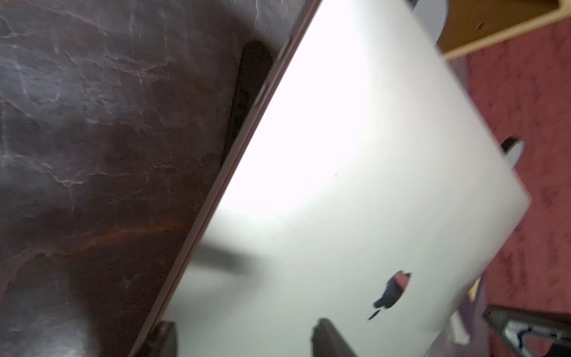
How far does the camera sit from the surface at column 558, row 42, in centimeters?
70.2 cm from the camera.
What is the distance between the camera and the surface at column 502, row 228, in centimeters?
I'd estimate 27.3 cm.
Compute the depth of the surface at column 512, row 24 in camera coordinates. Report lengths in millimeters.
It's about 310 mm away.
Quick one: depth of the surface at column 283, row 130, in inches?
Close to 3.8 in.
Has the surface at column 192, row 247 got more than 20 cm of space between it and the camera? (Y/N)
N.
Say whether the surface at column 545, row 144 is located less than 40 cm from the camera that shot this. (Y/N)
N.
